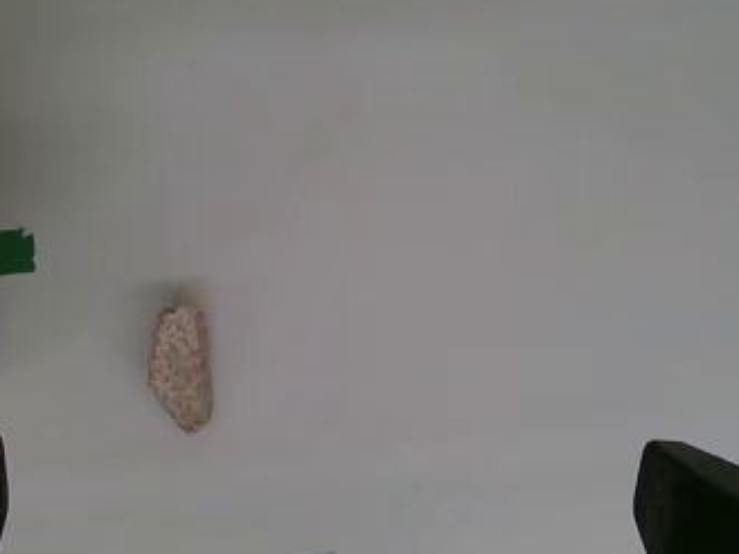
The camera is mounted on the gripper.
Work out how far the spot at pixel (634, 296) is from the spot at pixel (131, 93). (in centimeters)
31.0 cm.
Depth reading at the spot at pixel (381, 70)? (in centimeters)
52.0 cm.
depth of the spot at pixel (354, 514)
(in centimeters)
48.3 cm.
